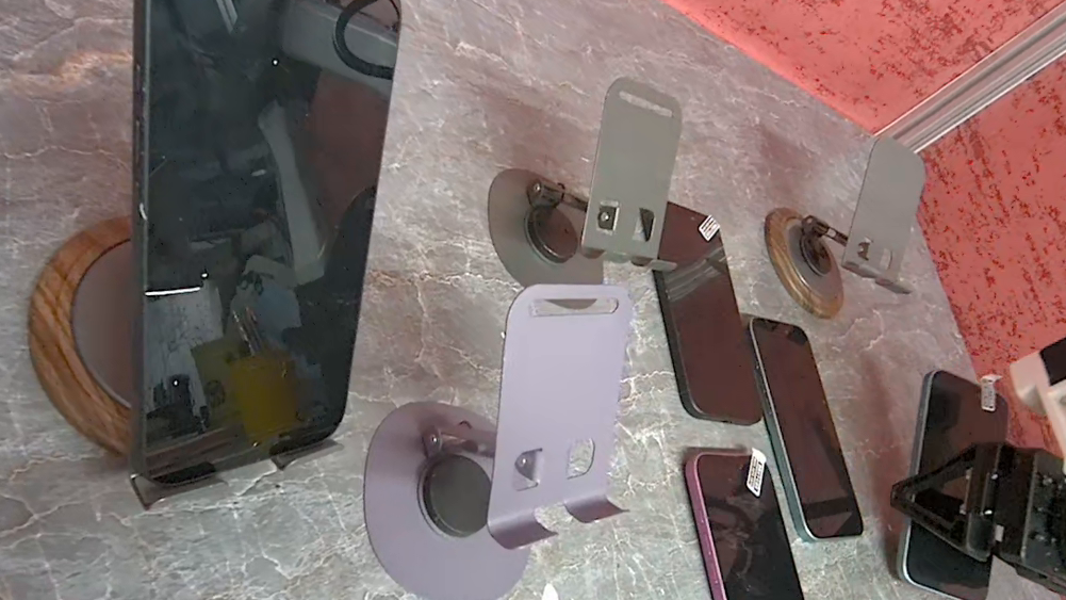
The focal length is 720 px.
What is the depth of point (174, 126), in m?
0.177
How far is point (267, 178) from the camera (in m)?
0.202
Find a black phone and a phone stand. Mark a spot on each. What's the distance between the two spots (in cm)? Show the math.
Black phone: pixel (699, 301), depth: about 47.2 cm
Phone stand: pixel (451, 508), depth: about 30.2 cm
Offset in the image plane: about 17.5 cm
Depth offset = 47.2 - 30.2 = 17.0 cm
Distance = sqrt(offset in the image plane^2 + depth offset^2) = sqrt(17.5^2 + 17.0^2) = 24.4 cm
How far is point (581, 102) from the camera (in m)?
0.492
